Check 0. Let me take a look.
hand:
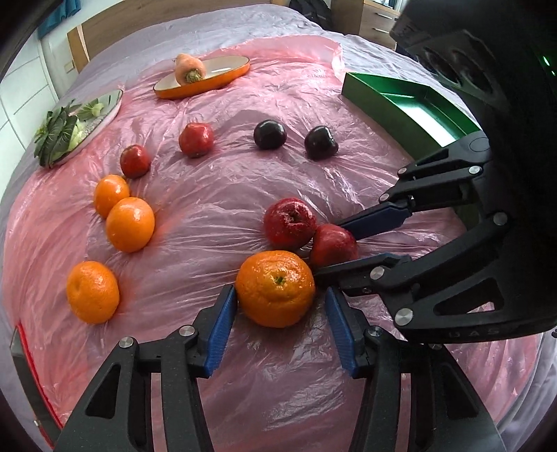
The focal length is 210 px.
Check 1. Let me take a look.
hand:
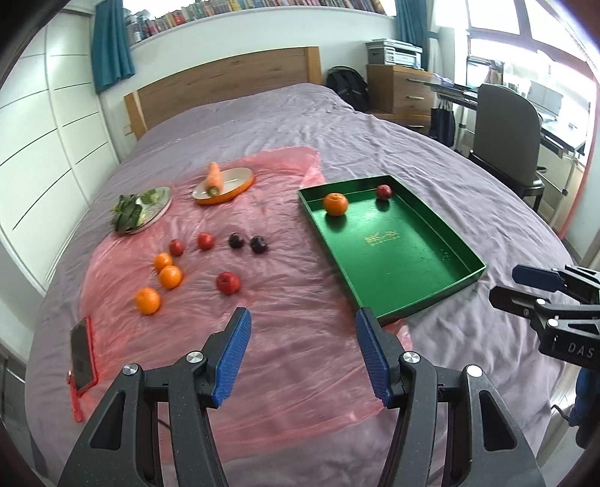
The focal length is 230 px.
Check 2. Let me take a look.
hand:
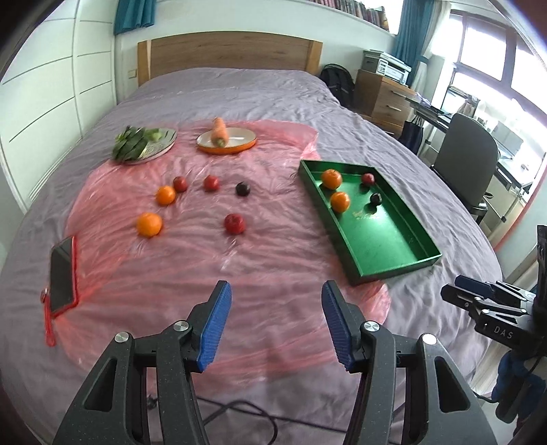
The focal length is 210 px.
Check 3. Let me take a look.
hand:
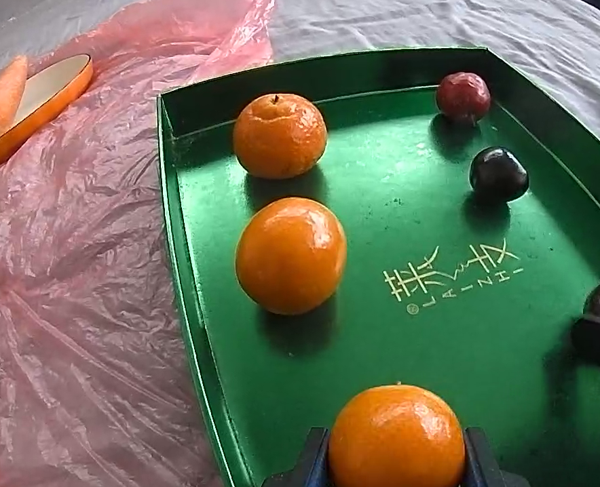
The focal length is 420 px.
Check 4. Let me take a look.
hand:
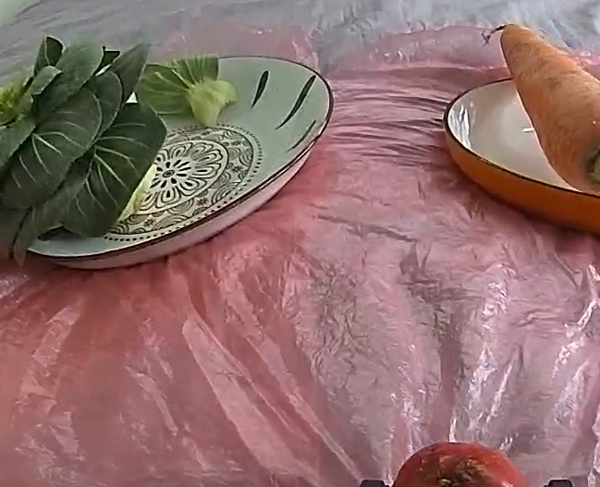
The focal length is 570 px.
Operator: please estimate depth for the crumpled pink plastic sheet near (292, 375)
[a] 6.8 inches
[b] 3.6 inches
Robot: a
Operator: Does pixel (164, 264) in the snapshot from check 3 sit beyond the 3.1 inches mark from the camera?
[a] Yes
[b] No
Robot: a
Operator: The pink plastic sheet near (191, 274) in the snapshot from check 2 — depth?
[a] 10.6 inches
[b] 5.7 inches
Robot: a
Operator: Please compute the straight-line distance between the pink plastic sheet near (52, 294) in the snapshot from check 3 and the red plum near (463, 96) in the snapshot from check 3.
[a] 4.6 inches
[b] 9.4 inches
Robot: b
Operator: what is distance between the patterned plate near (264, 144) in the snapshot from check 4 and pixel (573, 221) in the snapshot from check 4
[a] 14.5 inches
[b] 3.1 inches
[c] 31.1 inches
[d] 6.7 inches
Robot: d
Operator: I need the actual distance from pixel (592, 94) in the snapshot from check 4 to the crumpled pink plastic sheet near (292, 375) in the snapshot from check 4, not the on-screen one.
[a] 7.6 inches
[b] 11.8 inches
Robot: a
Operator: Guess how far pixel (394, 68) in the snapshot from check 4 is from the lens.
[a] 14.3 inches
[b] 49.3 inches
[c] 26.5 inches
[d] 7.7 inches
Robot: a
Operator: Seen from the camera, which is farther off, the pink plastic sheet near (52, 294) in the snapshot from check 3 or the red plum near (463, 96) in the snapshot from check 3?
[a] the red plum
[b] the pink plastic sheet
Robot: a
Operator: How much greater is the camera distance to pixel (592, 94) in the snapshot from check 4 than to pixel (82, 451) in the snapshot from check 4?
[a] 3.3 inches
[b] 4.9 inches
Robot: a
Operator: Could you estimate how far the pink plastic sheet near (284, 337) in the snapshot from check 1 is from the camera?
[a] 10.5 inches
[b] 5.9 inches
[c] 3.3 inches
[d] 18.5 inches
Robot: a
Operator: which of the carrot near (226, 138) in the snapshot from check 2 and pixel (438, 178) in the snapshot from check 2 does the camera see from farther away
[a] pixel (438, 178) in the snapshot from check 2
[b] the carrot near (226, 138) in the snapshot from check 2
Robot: a
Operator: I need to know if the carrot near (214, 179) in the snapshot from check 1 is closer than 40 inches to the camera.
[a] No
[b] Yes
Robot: b
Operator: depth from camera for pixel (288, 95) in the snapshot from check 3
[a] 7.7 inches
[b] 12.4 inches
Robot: a
